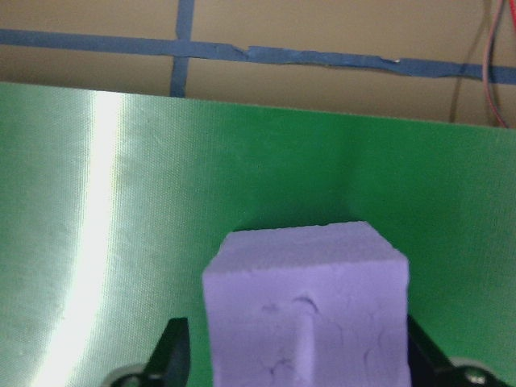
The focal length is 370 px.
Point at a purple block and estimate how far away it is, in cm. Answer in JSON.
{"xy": [306, 314], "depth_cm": 12.3}
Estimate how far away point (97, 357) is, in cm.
18.1
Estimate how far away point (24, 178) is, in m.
0.177
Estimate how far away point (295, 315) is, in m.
0.123
